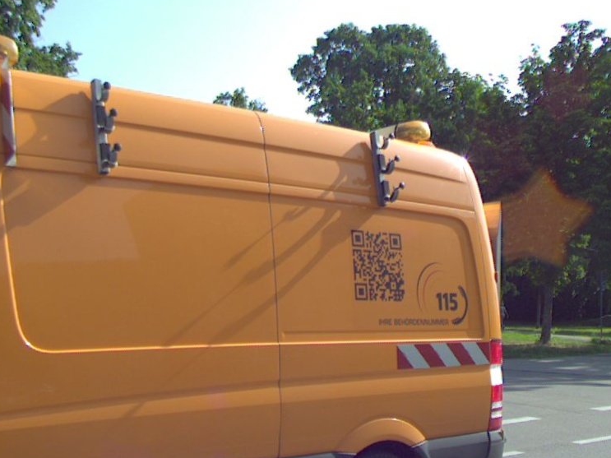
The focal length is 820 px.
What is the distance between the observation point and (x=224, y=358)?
4072mm

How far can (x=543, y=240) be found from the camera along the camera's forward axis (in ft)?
101

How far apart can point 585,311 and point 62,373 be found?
77.7 m

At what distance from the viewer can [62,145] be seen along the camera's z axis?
3770mm

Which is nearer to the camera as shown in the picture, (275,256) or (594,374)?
(275,256)

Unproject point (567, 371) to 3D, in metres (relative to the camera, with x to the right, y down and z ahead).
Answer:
(6.59, 3.46, 20.30)

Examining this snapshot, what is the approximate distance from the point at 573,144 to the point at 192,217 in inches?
1041

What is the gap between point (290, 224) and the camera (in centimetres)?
448

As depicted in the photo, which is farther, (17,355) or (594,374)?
(594,374)

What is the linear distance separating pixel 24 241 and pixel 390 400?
223cm

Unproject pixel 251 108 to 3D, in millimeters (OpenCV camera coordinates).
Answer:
(-295, -621, 4504)

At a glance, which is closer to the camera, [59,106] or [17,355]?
[17,355]

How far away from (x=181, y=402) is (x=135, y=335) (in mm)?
384

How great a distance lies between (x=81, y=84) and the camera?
12.9 ft

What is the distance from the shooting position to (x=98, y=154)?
388cm

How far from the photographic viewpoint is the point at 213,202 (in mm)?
4216

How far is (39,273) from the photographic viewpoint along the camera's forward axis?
3587mm

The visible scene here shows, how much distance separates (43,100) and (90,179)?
391mm

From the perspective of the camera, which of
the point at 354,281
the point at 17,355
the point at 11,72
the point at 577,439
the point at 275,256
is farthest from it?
the point at 577,439

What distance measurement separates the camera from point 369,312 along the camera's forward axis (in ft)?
15.4

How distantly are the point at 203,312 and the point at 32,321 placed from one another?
0.86 meters

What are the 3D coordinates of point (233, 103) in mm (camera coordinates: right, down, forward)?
(-392, -648, 4482)

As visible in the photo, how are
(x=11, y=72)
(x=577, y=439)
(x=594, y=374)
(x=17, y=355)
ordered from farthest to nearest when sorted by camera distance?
(x=594, y=374)
(x=577, y=439)
(x=11, y=72)
(x=17, y=355)
